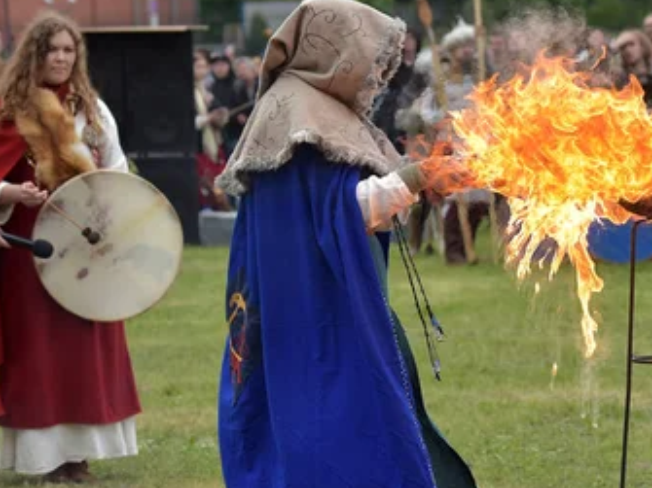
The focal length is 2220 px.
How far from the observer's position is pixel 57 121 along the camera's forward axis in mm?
9366

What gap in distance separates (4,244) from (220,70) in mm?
16346

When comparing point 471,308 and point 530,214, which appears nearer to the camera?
point 530,214

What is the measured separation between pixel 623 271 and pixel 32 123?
9.76 meters

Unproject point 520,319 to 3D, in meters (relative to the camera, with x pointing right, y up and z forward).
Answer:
(1.30, -0.51, 14.79)

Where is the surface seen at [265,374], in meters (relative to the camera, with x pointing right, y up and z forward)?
(-0.18, -0.40, 6.83)

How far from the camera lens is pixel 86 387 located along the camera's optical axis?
9.49m

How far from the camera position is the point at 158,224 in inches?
376

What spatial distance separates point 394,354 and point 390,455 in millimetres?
307

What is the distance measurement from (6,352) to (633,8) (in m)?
34.0

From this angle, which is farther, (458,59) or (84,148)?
(458,59)

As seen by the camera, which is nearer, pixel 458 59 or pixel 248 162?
pixel 248 162

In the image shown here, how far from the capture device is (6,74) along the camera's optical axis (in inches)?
371

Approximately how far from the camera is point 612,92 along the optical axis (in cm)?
611

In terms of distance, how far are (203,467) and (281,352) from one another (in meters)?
3.12

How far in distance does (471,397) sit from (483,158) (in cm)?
528

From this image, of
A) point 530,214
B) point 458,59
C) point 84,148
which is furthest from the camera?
point 458,59

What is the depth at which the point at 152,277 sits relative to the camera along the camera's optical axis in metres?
9.50

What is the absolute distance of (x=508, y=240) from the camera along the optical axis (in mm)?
6314

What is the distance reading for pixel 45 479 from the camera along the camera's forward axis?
9574 mm

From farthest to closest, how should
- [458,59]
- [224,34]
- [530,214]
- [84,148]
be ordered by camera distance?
[224,34]
[458,59]
[84,148]
[530,214]

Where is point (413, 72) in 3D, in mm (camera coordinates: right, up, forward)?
(769, 1504, 19523)

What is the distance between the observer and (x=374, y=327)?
21.9ft
